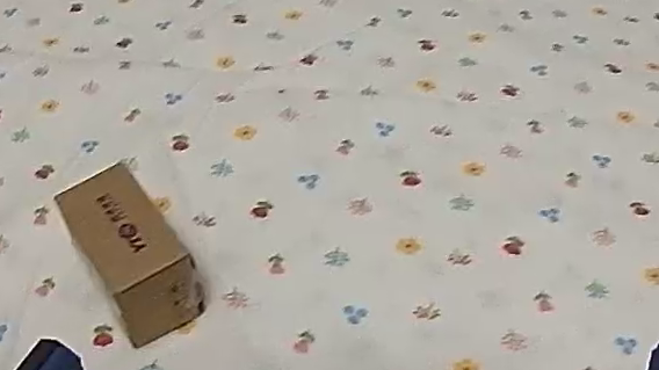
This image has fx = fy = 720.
The longest visible dimension of the small brown cardboard box at (139, 260) is 5.4 cm.
The small brown cardboard box at (139, 260) appears at a camera distance of 19.3 cm.
